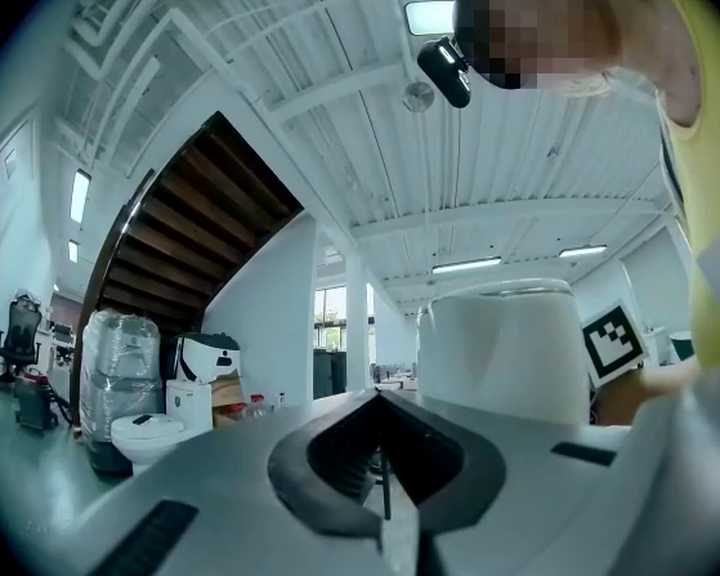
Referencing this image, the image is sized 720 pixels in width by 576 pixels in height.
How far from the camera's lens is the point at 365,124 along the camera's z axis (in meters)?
1.382

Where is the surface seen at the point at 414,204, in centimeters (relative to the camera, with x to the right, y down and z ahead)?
(67.0, -106.5, 228.2)

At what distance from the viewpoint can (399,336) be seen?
16.730 ft

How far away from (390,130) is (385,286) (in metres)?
3.297

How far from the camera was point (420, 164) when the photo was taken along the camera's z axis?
1.743 metres

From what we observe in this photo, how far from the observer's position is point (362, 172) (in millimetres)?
1866

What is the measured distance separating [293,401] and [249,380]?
0.587 meters

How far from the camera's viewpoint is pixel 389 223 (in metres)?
2.538

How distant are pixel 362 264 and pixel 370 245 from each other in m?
0.443

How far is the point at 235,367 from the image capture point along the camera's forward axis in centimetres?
164.8

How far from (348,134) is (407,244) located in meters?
1.968

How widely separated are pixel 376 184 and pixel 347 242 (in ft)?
2.883

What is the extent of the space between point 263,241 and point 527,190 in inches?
133.07

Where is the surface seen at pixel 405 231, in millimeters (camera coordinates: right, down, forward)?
(591, -758, 2476)

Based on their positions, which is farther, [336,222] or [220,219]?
[336,222]

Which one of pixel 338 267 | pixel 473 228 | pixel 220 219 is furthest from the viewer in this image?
pixel 338 267

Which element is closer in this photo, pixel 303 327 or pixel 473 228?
pixel 303 327

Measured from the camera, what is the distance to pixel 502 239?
9.291ft

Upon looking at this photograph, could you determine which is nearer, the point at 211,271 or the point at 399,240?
the point at 211,271

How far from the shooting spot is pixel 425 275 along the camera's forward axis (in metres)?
4.109

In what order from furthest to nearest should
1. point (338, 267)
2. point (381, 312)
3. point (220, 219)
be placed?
point (381, 312) → point (338, 267) → point (220, 219)

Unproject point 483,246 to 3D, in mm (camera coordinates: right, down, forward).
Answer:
(2225, -761, 3076)

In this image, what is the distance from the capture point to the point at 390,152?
1.642 metres
